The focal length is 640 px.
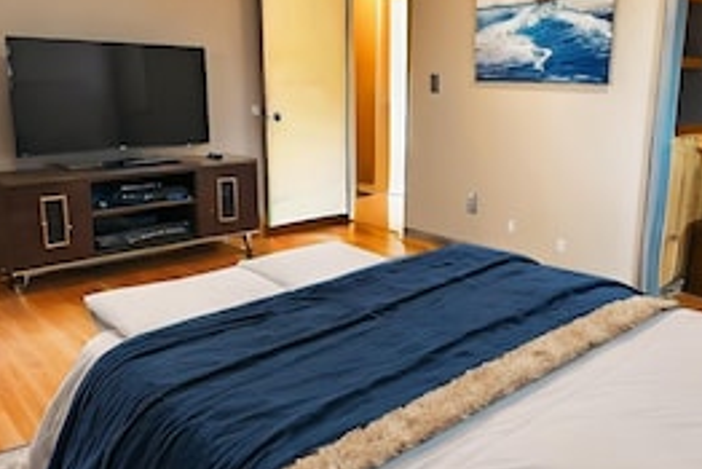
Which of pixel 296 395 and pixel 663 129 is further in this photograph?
pixel 663 129

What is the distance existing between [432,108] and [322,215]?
140 centimetres

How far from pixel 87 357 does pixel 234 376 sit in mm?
522

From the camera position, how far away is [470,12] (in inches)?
168

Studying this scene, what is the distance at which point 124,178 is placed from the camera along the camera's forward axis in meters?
4.25

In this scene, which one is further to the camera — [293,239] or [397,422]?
[293,239]

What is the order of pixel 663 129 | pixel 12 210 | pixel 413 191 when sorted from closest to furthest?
pixel 663 129, pixel 12 210, pixel 413 191

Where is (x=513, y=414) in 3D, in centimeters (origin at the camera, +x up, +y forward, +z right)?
(-37, 130, 35)

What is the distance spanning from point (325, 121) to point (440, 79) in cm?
113

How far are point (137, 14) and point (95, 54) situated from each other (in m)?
0.50

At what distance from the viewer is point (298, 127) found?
17.0ft

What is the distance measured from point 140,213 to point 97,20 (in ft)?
4.21

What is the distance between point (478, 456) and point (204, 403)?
56cm

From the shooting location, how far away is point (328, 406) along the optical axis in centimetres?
131

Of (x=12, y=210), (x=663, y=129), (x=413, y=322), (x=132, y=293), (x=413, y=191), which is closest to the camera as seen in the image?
(x=413, y=322)

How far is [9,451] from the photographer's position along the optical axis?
242 centimetres

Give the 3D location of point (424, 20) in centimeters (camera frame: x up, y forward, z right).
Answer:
(159, 463, 59)

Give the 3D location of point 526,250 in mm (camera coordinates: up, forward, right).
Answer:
(-105, 4197, 1228)

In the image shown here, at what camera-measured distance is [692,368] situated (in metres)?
1.41

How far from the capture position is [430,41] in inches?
182

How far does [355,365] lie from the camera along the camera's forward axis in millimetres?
1487

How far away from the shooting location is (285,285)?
214 centimetres

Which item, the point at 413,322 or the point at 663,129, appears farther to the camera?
the point at 663,129
